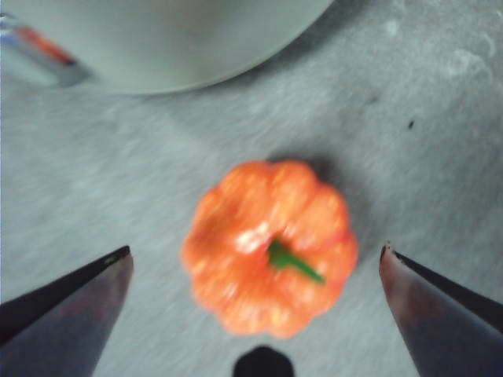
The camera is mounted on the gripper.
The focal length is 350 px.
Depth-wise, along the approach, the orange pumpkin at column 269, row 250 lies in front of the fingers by 2.1 cm.
